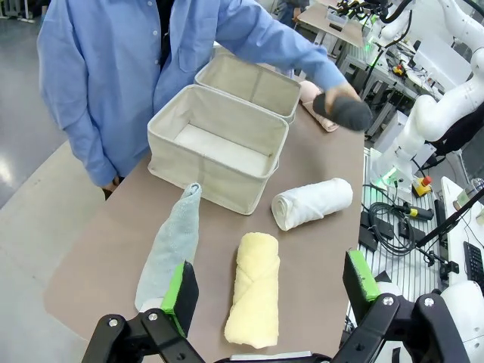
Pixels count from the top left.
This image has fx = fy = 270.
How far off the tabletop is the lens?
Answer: 52.9 centimetres
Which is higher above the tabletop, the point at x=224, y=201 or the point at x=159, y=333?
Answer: The point at x=159, y=333
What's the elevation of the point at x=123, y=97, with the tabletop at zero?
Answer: 15.5 centimetres
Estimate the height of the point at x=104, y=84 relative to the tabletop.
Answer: 19.1 centimetres
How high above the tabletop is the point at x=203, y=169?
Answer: 10.0 centimetres
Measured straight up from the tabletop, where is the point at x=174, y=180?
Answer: 1.9 centimetres
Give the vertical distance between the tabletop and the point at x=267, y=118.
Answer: 13.3 centimetres
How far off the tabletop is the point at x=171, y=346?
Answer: 43.1 centimetres
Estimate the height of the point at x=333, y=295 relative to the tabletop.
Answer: 0.0 centimetres
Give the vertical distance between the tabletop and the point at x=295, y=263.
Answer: 0.0 centimetres
